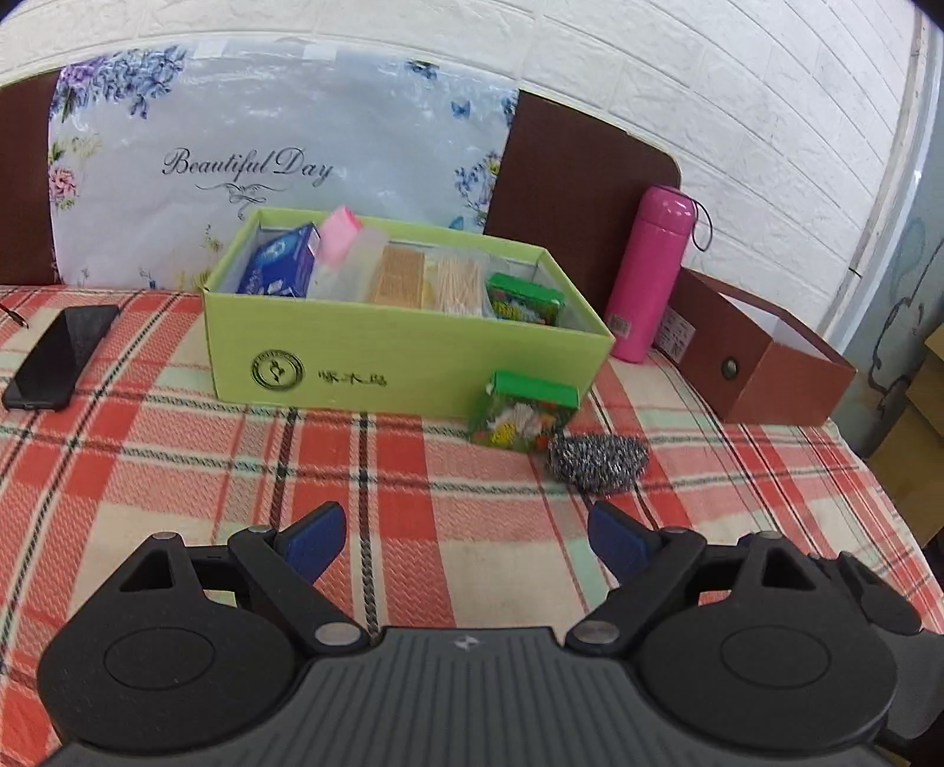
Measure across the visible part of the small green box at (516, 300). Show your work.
True span: about 5.9 cm
Edge pixels: (486, 293), (560, 311)
Apparent span = sqrt((560 - 486)^2 + (311 - 293)^2) = 76 px
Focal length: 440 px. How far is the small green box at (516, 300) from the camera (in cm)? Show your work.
Depth = focal length * true span / apparent span = 440 * 5.9 / 76 = 34.2 cm
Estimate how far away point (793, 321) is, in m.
0.55
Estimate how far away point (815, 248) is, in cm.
51.3
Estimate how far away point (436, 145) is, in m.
0.35
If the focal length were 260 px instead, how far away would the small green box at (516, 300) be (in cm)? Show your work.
Depth = focal length * true span / apparent span = 260 * 5.9 / 76 = 20.2 cm
